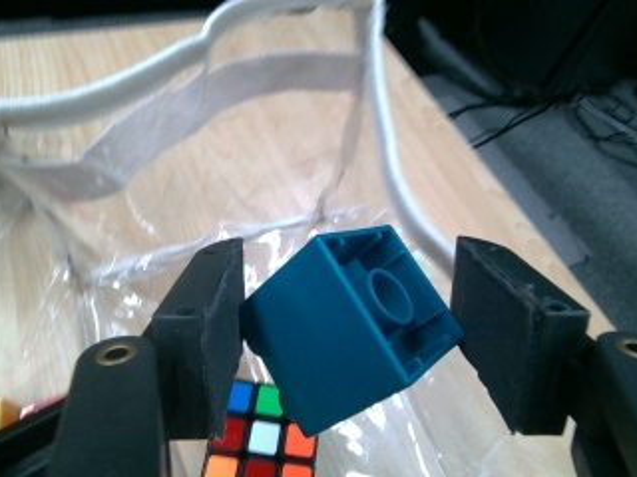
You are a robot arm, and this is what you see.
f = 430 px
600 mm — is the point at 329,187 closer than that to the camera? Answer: yes
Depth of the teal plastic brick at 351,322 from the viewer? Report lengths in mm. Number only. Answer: 70
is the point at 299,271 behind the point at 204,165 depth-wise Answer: no
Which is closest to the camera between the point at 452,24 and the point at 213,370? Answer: point at 213,370
